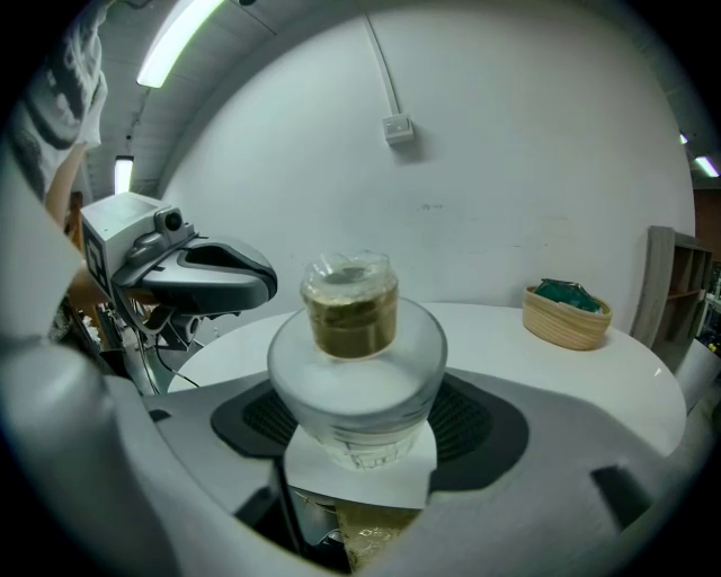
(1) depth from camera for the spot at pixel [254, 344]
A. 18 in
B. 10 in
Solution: A
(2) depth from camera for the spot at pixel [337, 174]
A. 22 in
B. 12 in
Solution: A
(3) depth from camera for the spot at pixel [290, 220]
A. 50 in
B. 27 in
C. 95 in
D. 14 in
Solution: B
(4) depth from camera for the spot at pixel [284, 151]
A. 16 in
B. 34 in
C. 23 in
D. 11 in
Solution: C
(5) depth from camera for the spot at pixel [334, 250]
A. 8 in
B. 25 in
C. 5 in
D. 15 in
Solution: B
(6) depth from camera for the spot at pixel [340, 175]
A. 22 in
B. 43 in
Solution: A
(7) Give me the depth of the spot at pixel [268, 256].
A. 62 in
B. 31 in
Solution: B
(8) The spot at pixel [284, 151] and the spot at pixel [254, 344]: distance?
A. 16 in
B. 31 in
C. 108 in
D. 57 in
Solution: B
